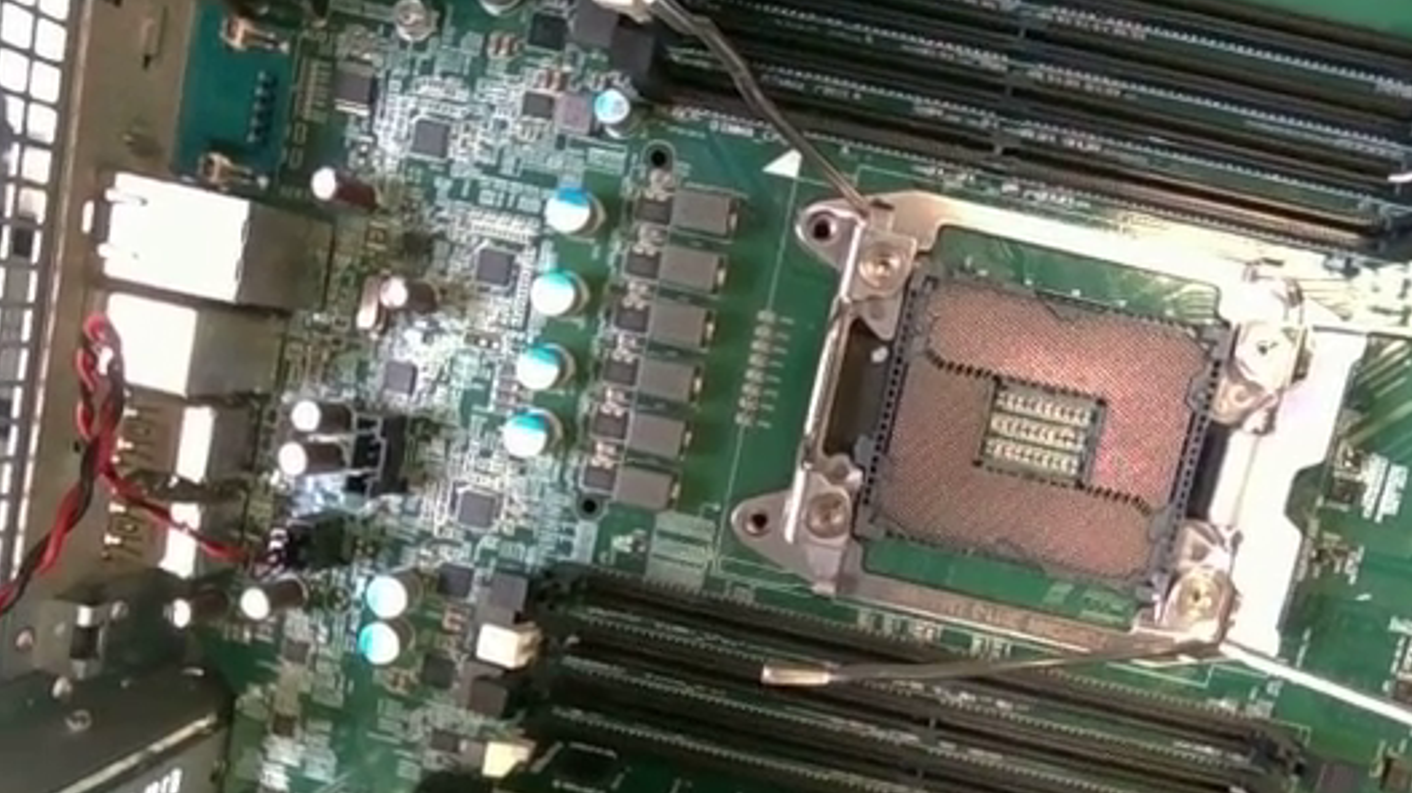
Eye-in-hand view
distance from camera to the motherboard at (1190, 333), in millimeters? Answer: About 193mm
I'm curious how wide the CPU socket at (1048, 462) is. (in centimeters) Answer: About 8.7cm
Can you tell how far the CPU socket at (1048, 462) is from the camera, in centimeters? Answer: About 19.7cm
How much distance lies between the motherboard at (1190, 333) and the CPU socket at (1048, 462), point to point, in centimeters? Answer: About 3.5cm
